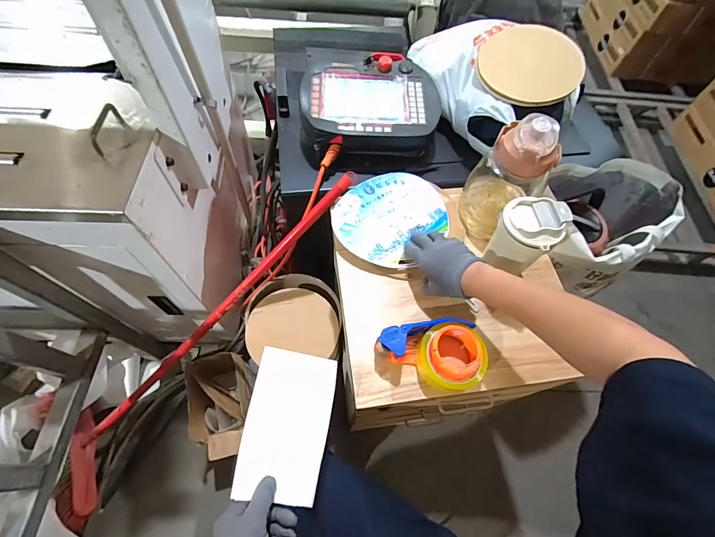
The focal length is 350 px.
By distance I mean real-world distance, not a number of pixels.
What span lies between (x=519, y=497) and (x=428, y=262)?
818 mm

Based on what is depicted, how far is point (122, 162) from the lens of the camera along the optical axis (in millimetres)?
556

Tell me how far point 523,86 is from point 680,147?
4.402ft

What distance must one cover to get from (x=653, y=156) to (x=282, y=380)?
182.0 centimetres

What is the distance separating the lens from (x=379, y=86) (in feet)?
2.380

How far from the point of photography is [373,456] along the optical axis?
99.7 centimetres

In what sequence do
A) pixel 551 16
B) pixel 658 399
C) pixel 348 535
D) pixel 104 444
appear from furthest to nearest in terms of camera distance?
pixel 104 444, pixel 551 16, pixel 348 535, pixel 658 399

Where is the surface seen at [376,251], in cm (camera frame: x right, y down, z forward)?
(3.4, -3.0, 61.2)

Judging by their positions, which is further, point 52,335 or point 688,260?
point 688,260

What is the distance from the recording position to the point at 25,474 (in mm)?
596

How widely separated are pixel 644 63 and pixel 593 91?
0.754 feet

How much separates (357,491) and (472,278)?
345 mm

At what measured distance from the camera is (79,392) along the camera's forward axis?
2.353ft

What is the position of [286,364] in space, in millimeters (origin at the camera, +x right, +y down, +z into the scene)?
(-97, 132, 476)

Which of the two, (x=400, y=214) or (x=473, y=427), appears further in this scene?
(x=473, y=427)

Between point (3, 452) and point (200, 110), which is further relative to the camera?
point (3, 452)

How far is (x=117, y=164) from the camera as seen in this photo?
55.2 centimetres

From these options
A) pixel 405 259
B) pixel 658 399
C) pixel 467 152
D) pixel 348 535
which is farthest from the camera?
pixel 467 152

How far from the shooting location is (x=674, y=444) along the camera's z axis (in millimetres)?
244

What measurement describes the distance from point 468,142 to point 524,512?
966 mm

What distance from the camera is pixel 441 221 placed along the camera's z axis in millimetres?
664

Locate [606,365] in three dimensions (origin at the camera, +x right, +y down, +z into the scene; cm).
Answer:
(25.6, 9.9, 35.6)

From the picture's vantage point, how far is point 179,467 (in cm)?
94.5
